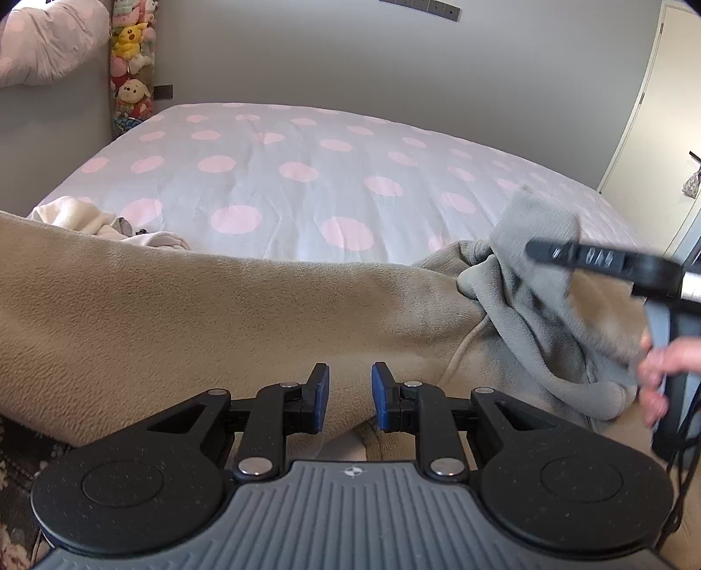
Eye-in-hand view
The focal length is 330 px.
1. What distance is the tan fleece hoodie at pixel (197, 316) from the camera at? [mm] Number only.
184
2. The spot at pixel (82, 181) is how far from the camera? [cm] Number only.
41.4
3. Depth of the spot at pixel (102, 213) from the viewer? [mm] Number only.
287
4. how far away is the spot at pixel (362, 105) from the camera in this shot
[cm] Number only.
148.5
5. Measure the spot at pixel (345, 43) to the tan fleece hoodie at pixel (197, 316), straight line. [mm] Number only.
1644
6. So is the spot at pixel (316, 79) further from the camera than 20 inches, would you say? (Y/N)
Y
